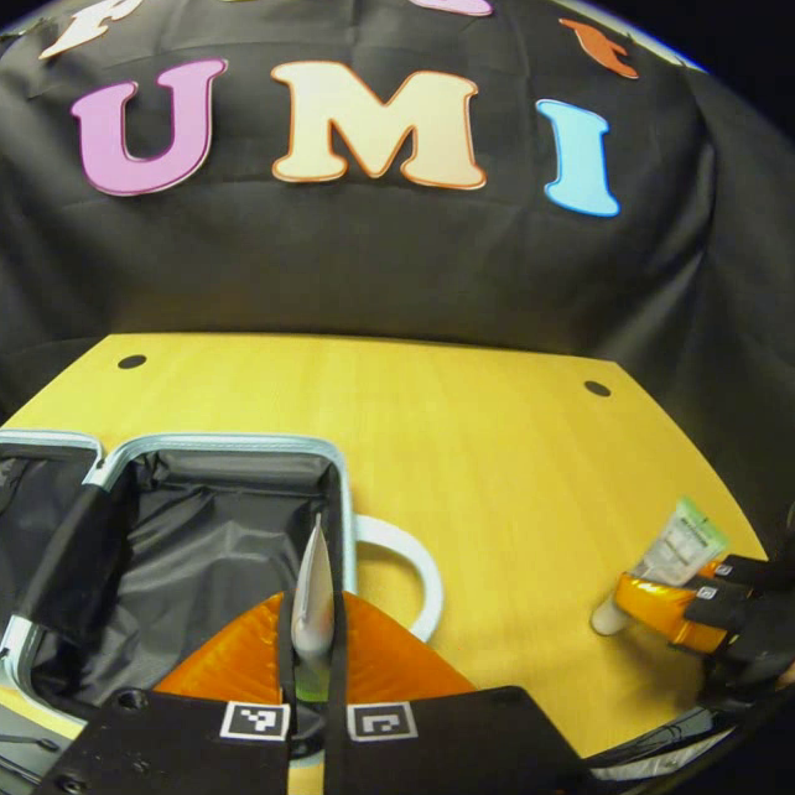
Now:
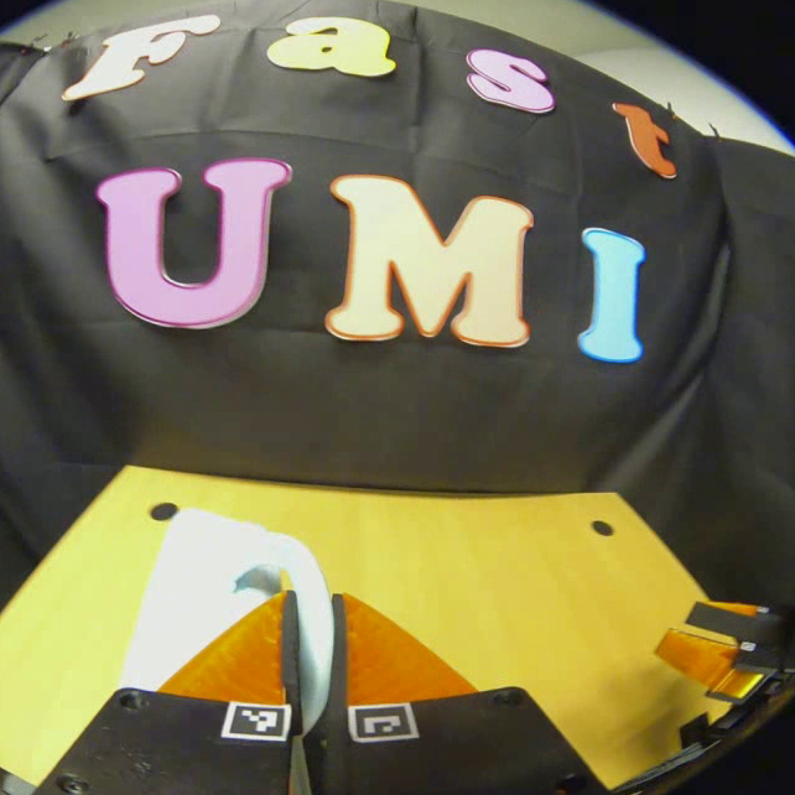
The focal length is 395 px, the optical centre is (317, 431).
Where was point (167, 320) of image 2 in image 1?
[131, 189]
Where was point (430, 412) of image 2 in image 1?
[392, 255]
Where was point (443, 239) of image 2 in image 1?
[383, 102]
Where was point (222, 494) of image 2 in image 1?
[192, 345]
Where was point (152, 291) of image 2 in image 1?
[118, 169]
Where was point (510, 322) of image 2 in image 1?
[463, 167]
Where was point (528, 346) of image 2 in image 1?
[487, 189]
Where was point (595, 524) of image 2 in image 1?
[588, 384]
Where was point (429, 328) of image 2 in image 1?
[375, 170]
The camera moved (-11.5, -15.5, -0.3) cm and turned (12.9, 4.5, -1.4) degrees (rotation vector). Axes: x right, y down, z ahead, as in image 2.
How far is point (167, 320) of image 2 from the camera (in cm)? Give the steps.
Match in image 1: (131, 189)
Lens distortion: too large to triangulate
Depth ≈ 58.1 cm
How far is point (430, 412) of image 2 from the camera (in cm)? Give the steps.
Match in image 1: (392, 255)
Lens distortion: too large to triangulate
Depth ≈ 67.0 cm
